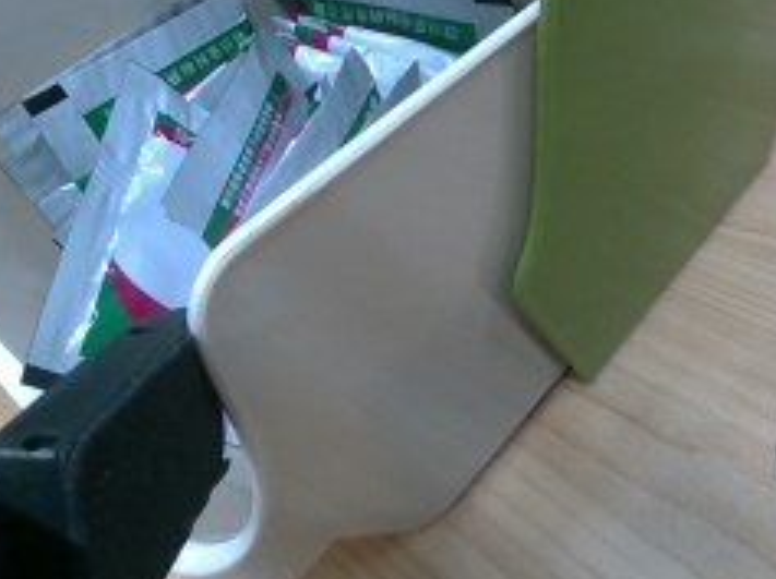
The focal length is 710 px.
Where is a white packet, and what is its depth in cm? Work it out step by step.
Pixel: (250, 125)
Edge pixels: (208, 122), (277, 159)
Span in the image = √((277 - 208)² + (159 - 122)²) = 78 px
True span ≈ 1.8 cm
Distance = focal length · true span / span in the image = 710 · 1.8 / 78 = 16.4 cm
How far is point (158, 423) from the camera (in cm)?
7.4
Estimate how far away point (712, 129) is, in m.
0.18
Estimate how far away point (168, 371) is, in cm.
7.6
